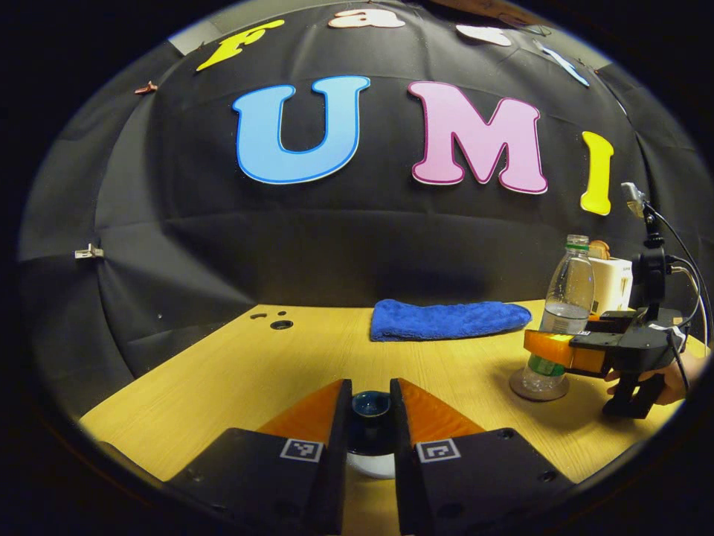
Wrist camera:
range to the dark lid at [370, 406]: 11.5 cm
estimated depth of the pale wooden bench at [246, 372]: 30.8 cm
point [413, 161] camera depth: 42.6 cm
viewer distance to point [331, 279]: 55.2 cm
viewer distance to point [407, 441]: 6.9 cm
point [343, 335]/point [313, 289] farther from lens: point [313, 289]
